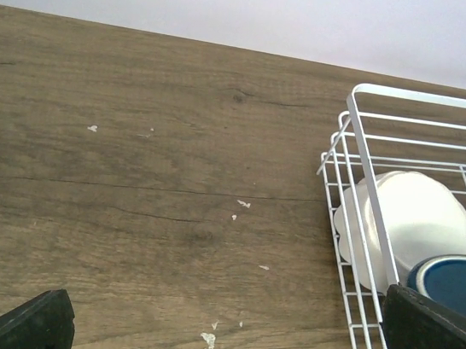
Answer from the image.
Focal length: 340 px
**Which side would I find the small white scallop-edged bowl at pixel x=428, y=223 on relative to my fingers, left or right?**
Right, that's it.

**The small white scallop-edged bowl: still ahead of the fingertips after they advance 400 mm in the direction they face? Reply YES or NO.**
NO

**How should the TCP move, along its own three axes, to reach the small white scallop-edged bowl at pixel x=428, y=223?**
You'd move 200 mm to the right, 99 mm down and 212 mm forward.

